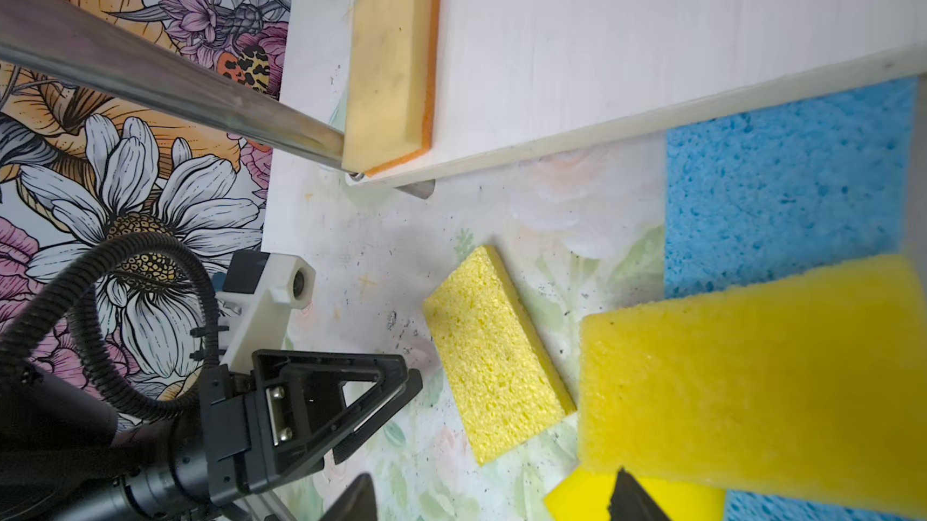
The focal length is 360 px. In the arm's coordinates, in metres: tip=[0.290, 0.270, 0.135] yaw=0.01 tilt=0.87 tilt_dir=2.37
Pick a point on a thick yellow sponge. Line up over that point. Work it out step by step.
Thick yellow sponge: at (781, 386)
Where the gripper would land: (616, 423)
Error right in the picture: about 0.057 m
Error up in the picture: about 0.021 m
Picture right, in the arm's axes = (cos(yaw), sin(yaw)) = (cos(0.01), sin(0.01)) = (1.000, 0.010)
Picture up, in the arm's axes = (-sin(yaw), cos(yaw)) = (-0.010, 1.000)
Move = error right * picture right + error up * picture up = 0.057 * (1.000, 0.010) + 0.021 * (-0.010, 1.000) = (0.057, 0.022) m
New position = tip + move = (0.290, 0.270) + (0.057, 0.022) = (0.347, 0.292) m
Distance to move = sqrt(0.057^2 + 0.022^2) = 0.061 m
Lined up before moving (within 0.02 m)? 0.061 >= 0.02, so no
